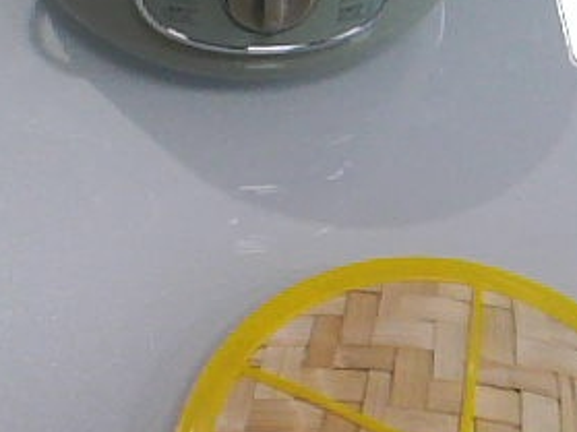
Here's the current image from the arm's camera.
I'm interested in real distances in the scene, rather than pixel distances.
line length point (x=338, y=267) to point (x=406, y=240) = 38 mm
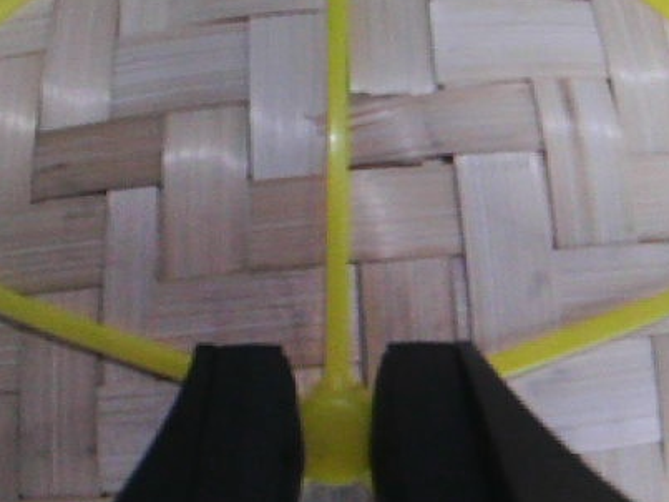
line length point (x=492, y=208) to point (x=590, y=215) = 21 mm
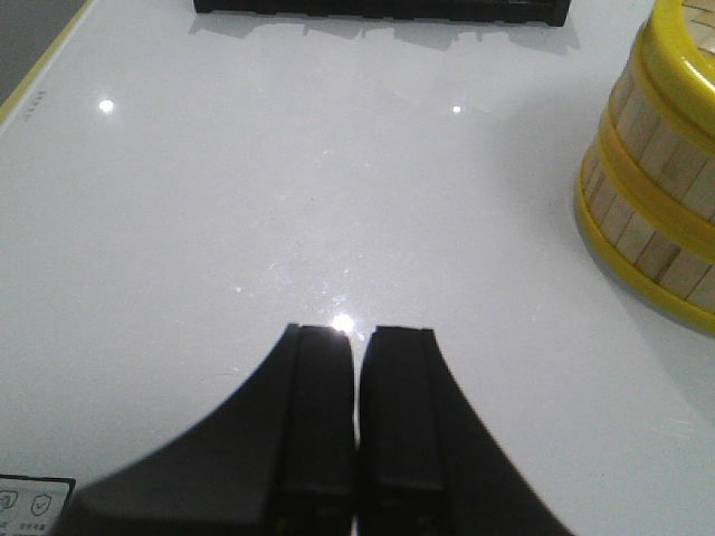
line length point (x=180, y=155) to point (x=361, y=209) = 161 mm
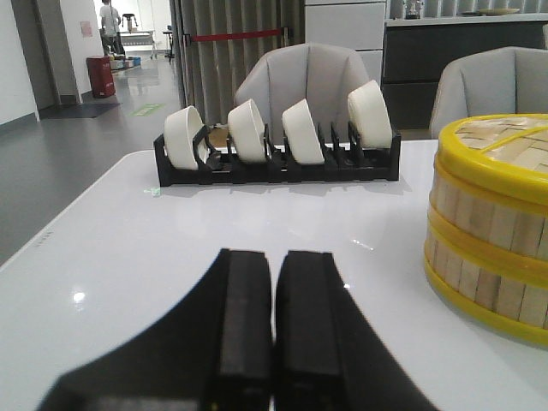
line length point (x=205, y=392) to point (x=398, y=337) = 335 mm
